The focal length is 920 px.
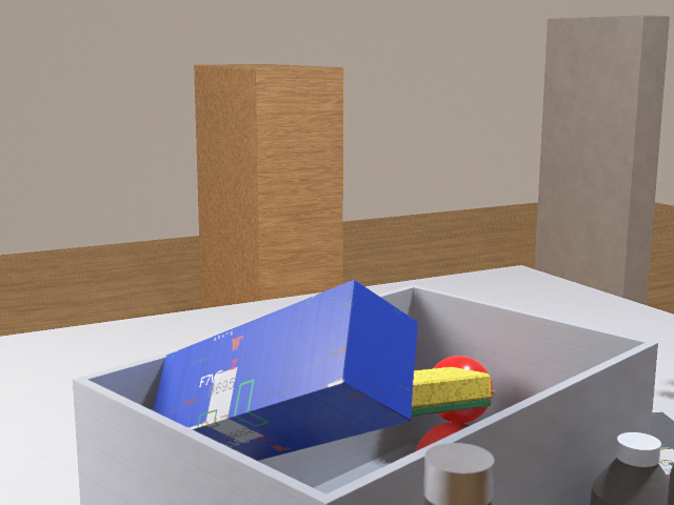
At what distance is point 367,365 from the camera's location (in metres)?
0.567

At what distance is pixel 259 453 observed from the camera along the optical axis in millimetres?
660

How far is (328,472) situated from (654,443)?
1.060 ft

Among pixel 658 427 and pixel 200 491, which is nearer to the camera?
pixel 200 491

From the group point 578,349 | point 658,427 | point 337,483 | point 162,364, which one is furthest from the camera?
point 658,427

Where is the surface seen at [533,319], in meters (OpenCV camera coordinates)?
(0.175, 0.060, 0.819)

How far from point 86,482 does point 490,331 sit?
1.268 ft

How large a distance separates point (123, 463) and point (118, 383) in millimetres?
73

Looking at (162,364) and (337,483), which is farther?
(337,483)

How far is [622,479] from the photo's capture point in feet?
2.141

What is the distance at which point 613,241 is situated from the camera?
2.791m

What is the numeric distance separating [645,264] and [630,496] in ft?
7.472

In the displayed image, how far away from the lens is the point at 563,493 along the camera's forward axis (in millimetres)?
671

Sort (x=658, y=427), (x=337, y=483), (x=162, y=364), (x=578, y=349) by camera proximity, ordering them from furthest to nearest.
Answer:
(x=658, y=427)
(x=337, y=483)
(x=578, y=349)
(x=162, y=364)

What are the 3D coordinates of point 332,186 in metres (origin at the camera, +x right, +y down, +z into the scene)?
(-0.015, -0.208, 2.902)

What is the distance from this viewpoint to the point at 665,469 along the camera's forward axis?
0.878 meters

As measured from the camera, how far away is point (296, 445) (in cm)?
63.8

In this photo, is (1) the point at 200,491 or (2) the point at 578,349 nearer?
(1) the point at 200,491

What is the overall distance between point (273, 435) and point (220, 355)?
71 mm

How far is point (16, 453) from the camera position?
93.0cm

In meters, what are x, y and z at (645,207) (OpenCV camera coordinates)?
(0.923, -0.134, 2.750)

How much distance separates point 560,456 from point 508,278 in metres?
0.994

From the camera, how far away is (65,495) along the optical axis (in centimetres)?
84.5
